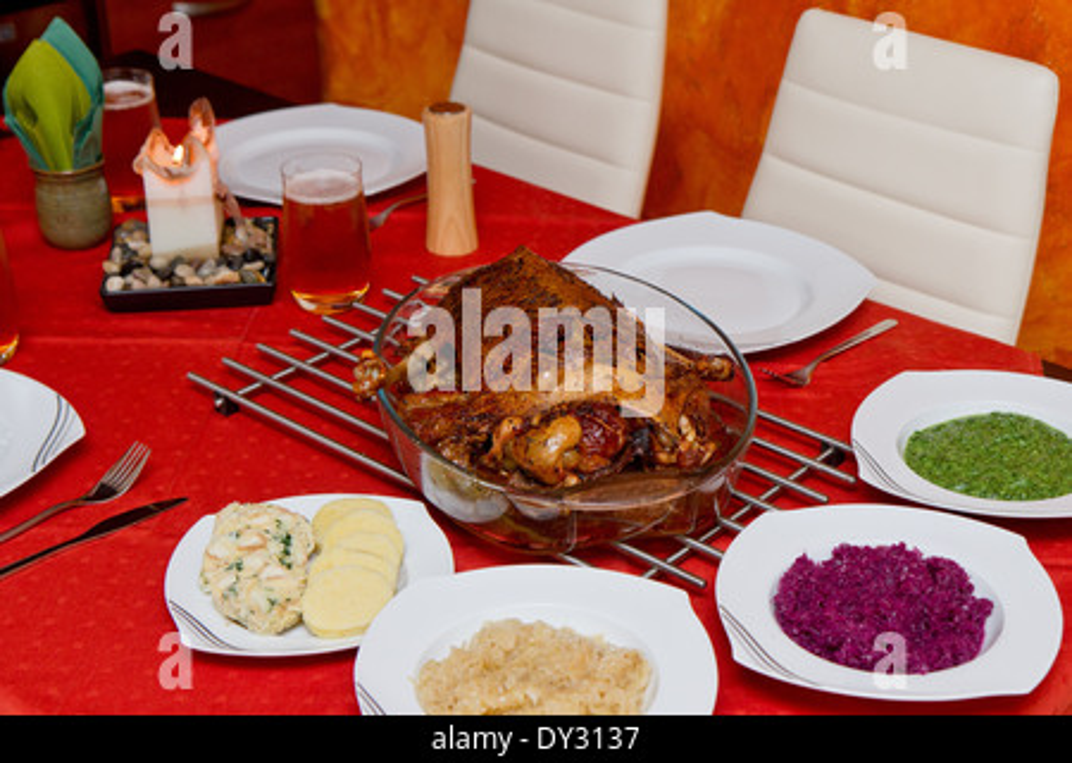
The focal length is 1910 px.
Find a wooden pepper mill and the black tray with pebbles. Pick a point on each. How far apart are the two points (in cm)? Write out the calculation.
Wooden pepper mill: pixel (449, 180), depth ≈ 168.7 cm
Black tray with pebbles: pixel (191, 277), depth ≈ 162.8 cm
Gap across the image ≈ 23.4 cm
Depth gap = 168.7 − 162.8 = 5.9 cm
Total distance = √(gap across the image² + depth gap²) = √(23.4² + 5.9²) = 24.1 cm
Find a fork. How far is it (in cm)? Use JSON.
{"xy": [830, 354], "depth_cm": 154.0}
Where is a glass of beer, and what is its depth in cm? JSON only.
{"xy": [325, 232], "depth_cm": 158.6}
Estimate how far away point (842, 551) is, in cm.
128.1
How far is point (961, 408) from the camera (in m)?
1.455
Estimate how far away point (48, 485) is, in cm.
140.9
